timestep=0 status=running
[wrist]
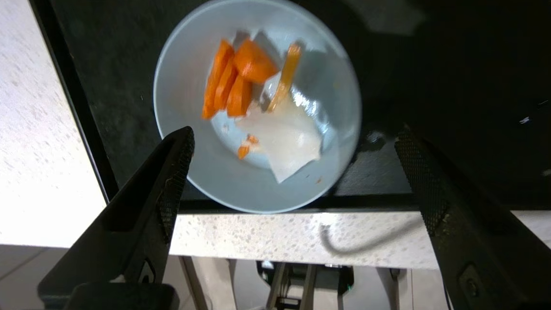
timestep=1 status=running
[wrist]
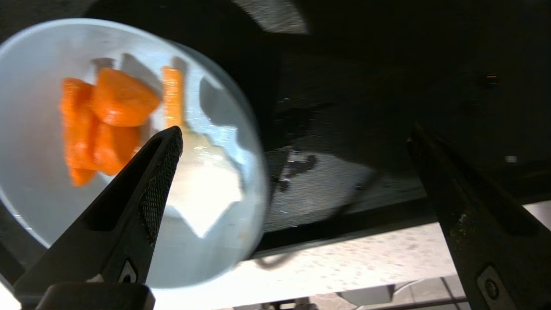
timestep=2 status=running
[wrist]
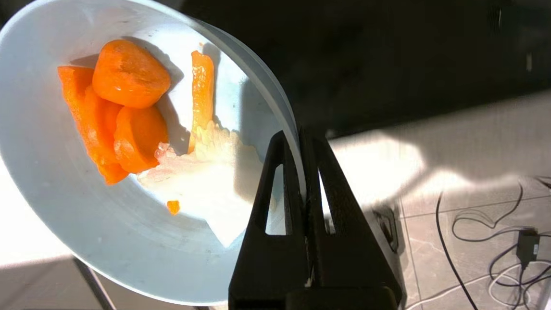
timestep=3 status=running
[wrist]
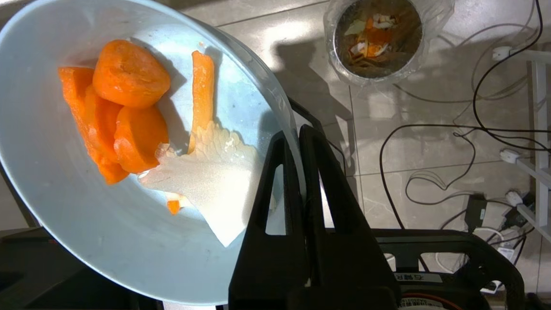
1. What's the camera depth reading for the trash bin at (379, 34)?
34.5 inches
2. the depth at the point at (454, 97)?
39.3 inches
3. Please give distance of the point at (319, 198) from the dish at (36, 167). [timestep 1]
5.5 inches
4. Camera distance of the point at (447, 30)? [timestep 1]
5.1 inches
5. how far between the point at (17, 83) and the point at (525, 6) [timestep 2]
11.2 inches
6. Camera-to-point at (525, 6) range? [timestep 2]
6.8 inches
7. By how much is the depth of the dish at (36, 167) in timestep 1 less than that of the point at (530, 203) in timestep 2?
36.4 inches
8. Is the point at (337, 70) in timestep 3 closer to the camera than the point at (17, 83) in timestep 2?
No
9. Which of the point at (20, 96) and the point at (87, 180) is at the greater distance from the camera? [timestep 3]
The point at (87, 180)
